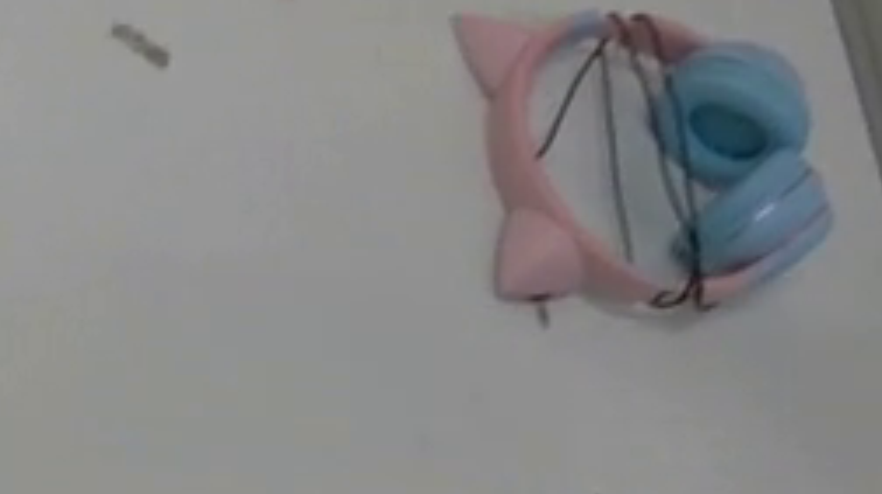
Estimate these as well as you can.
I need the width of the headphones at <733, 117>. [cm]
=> 17.7 centimetres, roughly.
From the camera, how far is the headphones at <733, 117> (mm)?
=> It's about 786 millimetres away.
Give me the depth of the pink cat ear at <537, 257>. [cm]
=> Somewhere near 71.7 centimetres.
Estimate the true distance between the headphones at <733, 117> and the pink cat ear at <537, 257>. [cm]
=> My estimate is 16.9 centimetres.
